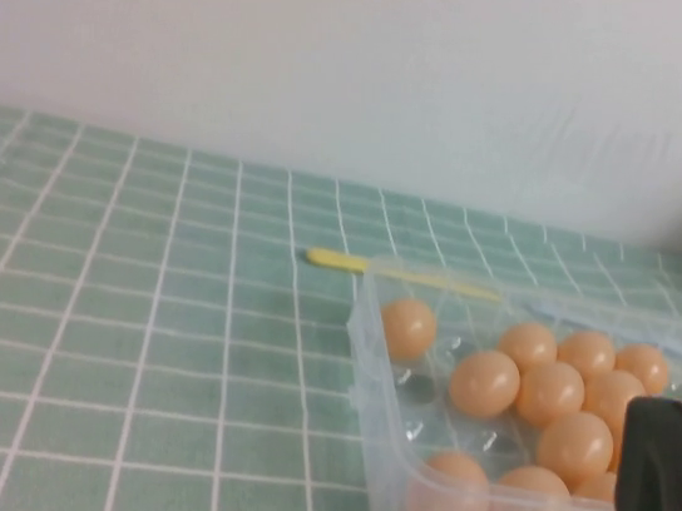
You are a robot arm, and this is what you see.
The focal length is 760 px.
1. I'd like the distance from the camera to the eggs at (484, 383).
Approximately 48.7 cm.
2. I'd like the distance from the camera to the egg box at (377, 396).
Approximately 40.9 cm.
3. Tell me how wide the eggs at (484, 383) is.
About 4.6 cm.
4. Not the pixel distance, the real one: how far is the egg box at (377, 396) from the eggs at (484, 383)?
My estimate is 10.2 cm.
